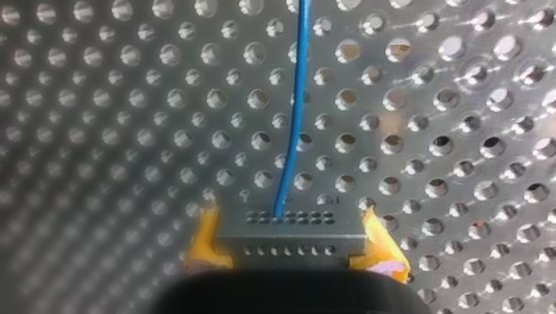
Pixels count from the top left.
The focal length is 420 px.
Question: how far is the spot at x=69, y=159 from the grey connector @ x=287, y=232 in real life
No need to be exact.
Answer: 17 cm

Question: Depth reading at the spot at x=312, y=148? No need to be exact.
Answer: 19 cm

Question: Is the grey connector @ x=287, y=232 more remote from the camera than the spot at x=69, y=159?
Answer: No

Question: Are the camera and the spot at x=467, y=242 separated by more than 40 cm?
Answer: No

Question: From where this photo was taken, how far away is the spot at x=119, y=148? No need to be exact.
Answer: 22 cm

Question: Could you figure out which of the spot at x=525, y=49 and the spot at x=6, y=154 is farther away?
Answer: The spot at x=6, y=154

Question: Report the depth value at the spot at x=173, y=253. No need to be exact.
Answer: 24 cm

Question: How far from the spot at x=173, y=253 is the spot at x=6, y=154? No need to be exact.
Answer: 11 cm

